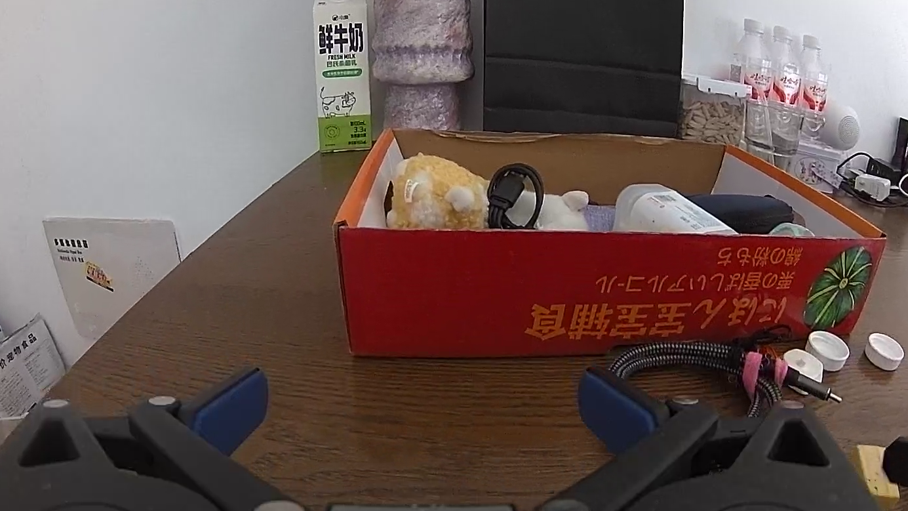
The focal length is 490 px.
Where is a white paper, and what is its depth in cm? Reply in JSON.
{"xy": [18, 372], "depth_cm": 94.4}
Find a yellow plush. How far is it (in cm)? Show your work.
Position in the image: (433, 191)
Endpoints: (393, 190), (486, 193)
Apparent size = √((486 − 393)² + (193 − 190)²) = 93 px
Physical size ≈ 5.2 cm
Depth = focal length × physical size ÷ apparent size = 490 × 5.2 ÷ 93 = 27.4 cm
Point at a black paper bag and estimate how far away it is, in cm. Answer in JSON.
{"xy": [583, 31], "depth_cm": 54.6}
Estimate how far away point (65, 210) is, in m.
0.89
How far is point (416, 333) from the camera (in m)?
0.24
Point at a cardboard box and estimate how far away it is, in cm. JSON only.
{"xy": [419, 292], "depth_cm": 22.5}
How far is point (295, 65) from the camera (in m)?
0.72
